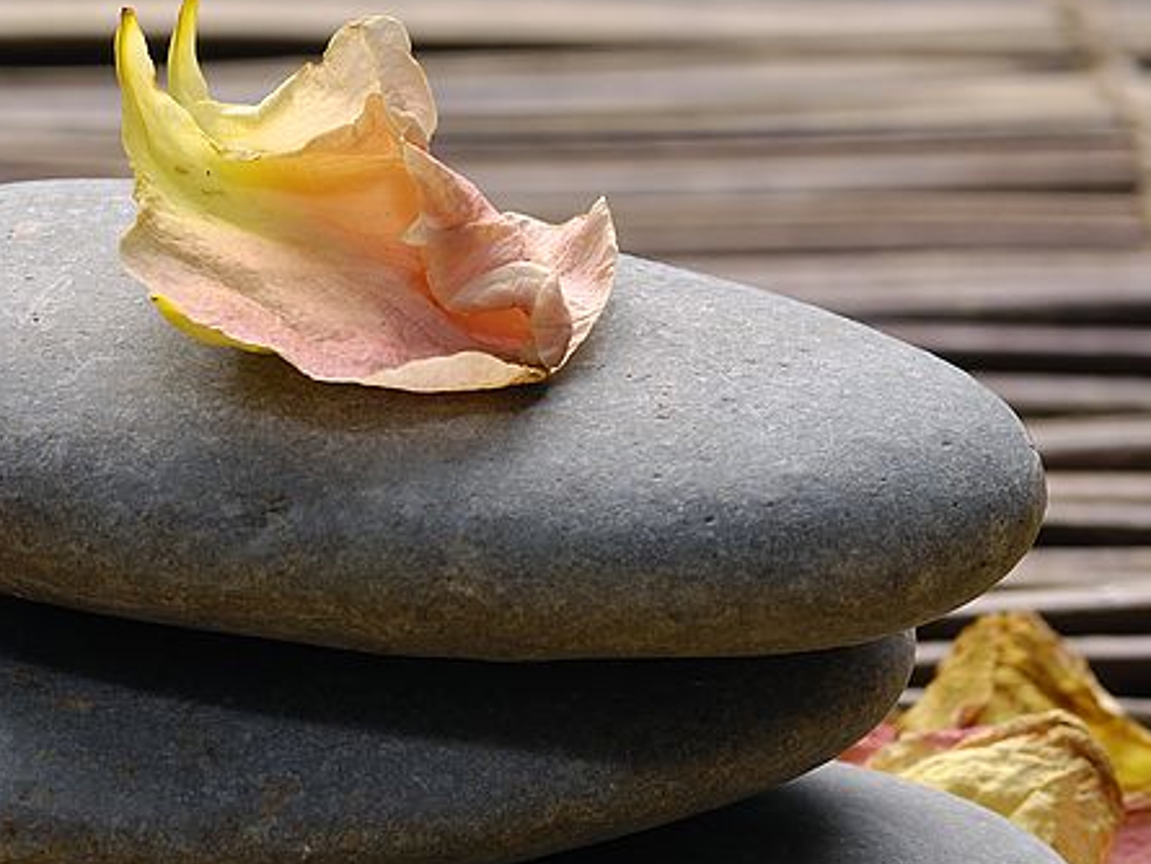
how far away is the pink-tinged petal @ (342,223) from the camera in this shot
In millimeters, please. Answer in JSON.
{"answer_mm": 350}
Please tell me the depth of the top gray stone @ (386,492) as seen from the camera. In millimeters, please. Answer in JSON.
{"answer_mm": 344}
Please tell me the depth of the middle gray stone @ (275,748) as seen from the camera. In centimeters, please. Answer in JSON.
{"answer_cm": 35.3}
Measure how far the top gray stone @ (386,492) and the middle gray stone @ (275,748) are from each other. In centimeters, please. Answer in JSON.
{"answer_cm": 2.2}
